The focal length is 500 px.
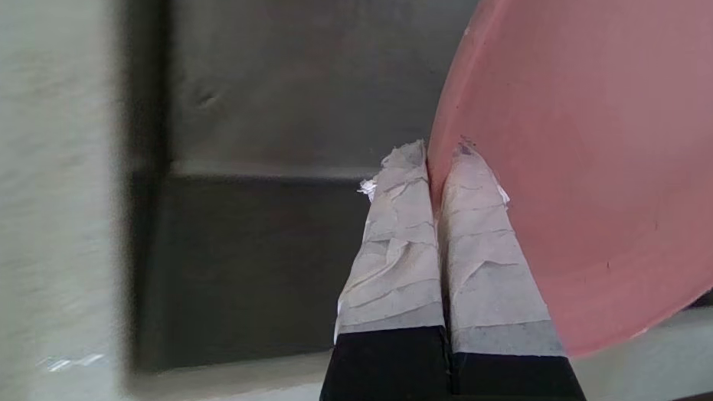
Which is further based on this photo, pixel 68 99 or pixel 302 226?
pixel 302 226

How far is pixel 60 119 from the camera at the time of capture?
0.569 feet

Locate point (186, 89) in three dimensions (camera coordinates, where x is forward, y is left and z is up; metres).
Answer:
(0.391, 0.132, 0.087)

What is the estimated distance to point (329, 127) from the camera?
44.8 centimetres

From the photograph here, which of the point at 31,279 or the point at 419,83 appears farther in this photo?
the point at 419,83

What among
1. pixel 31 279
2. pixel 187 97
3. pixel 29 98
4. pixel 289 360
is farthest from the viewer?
pixel 187 97

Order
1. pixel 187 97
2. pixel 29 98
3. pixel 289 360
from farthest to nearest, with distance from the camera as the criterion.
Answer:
1. pixel 187 97
2. pixel 289 360
3. pixel 29 98

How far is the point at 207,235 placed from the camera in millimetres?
373

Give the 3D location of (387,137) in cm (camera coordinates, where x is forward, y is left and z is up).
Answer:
(47.3, -3.0, 6.1)

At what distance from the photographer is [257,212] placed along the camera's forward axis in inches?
16.16

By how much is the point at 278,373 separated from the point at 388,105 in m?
0.257

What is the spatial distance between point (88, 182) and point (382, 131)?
308 millimetres

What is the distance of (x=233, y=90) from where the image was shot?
0.404m

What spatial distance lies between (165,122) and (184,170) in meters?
0.045

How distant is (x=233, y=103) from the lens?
0.410m

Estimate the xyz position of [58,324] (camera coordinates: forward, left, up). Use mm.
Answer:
(237, 137, -57)

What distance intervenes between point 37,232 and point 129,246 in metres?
0.041

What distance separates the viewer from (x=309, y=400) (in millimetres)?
324

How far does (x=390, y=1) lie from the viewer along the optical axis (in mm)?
406

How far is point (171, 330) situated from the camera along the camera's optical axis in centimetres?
28.9

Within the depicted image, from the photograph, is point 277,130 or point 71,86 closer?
point 71,86

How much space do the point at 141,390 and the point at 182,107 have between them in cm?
21.6

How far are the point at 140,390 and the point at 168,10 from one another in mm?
254
